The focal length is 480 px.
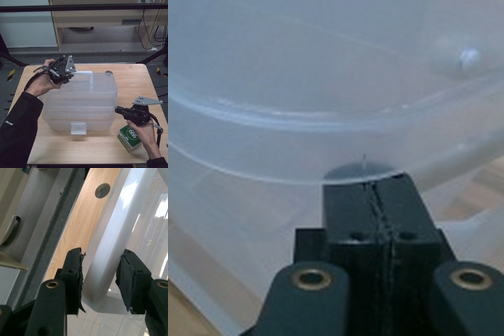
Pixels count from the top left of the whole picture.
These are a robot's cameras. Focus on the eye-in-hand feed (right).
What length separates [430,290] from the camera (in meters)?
0.077

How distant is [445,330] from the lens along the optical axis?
7.0 cm

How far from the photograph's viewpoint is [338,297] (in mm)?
71

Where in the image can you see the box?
(298,73)

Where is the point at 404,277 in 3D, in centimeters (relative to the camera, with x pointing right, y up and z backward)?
(1.2, -1.9, -8.4)

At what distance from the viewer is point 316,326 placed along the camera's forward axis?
64 mm

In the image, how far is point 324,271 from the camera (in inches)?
3.05

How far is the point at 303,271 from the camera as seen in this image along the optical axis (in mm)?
78

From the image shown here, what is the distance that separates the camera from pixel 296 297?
0.071 metres

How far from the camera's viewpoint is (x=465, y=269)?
79 mm
